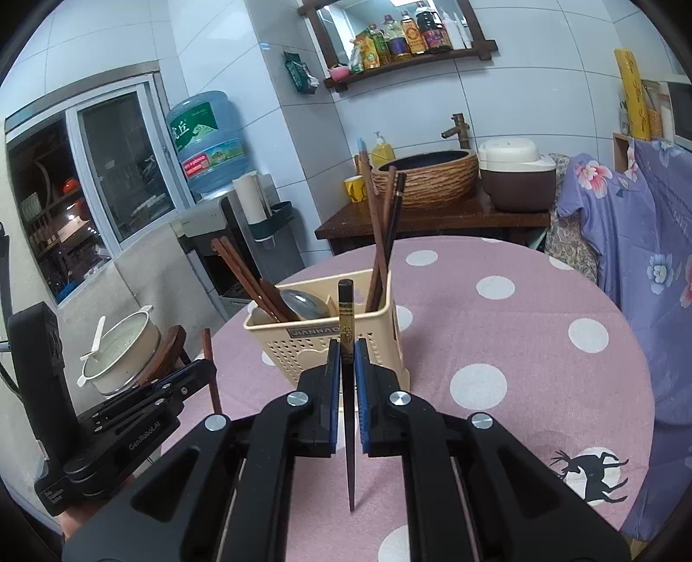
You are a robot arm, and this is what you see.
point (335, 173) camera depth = 108.1 centimeters
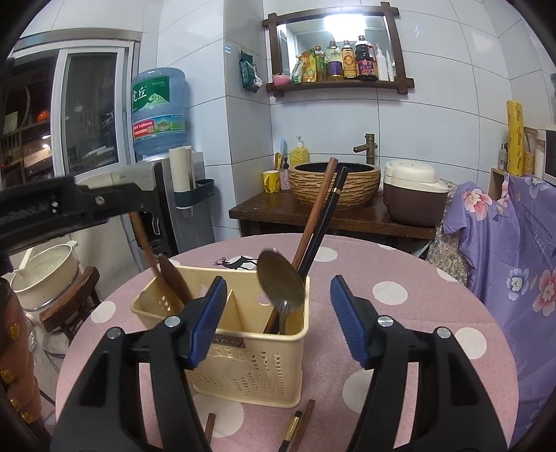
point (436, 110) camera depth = 73.1 centimeters
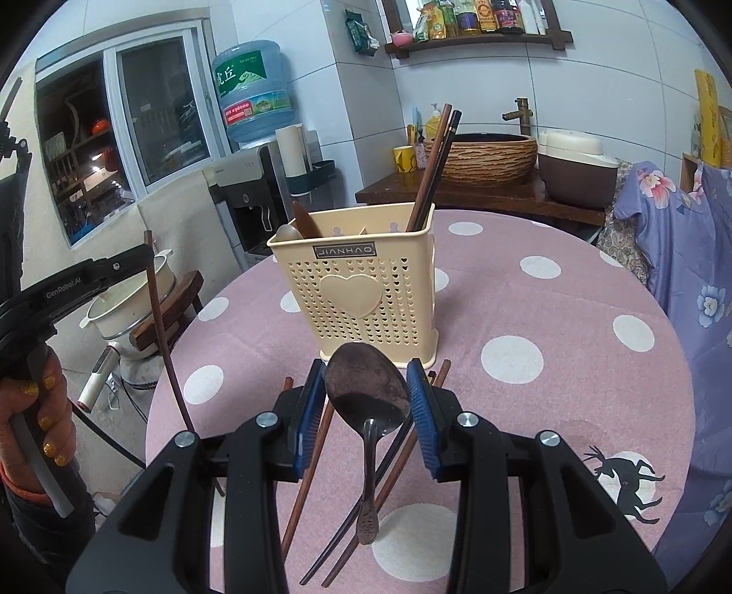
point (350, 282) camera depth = 23.6 centimeters
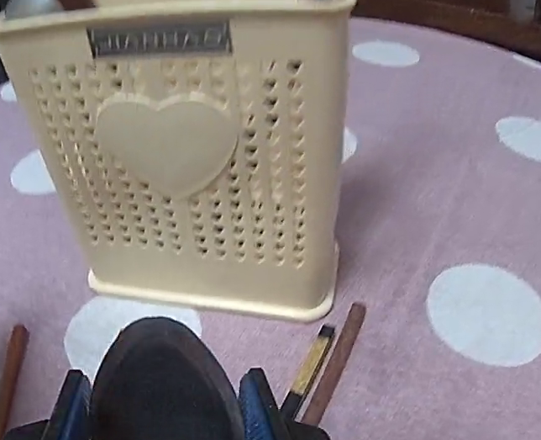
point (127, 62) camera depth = 17.6 centimeters
